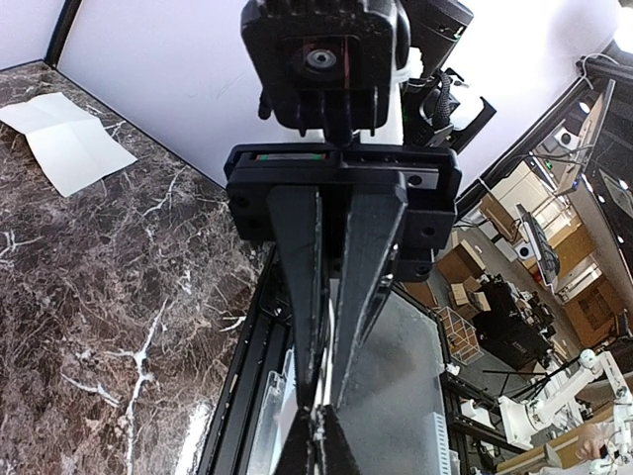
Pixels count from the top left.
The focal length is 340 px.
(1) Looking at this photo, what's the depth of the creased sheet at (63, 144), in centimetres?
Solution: About 44.3 centimetres from the camera.
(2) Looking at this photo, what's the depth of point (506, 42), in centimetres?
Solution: About 51.0 centimetres from the camera.
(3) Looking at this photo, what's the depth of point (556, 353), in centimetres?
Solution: About 336.9 centimetres from the camera.
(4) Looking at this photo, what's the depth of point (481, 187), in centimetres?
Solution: About 67.0 centimetres from the camera.
